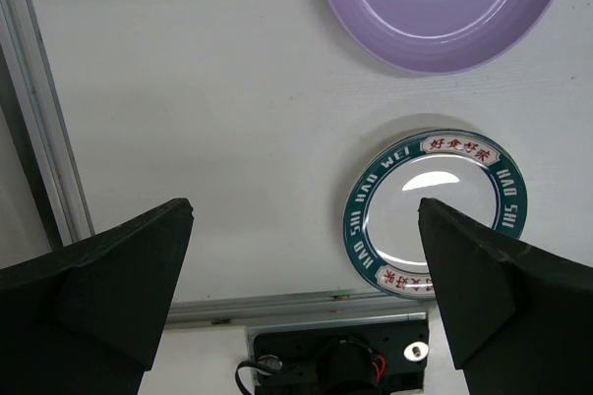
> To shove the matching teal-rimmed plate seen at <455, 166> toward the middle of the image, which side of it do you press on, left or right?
right
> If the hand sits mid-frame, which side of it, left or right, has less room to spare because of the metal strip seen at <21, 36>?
left
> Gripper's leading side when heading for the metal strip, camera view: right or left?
left
